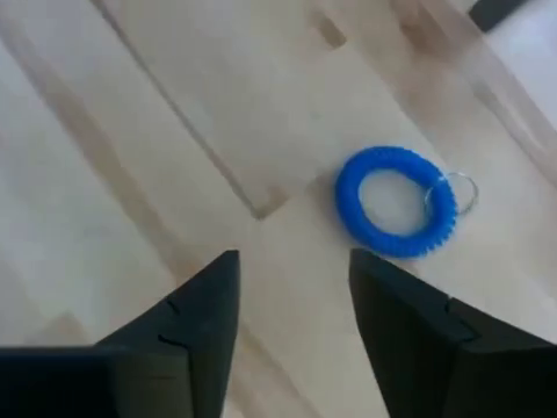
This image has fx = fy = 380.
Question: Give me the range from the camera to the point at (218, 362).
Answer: It's 77 millimetres away.

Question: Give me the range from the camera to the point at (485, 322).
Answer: It's 68 millimetres away.

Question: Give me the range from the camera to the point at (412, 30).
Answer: It's 202 millimetres away.

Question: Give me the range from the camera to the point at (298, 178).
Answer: It's 187 millimetres away.

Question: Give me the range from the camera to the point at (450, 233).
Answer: It's 192 millimetres away.

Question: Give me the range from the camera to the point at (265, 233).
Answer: It's 183 millimetres away.

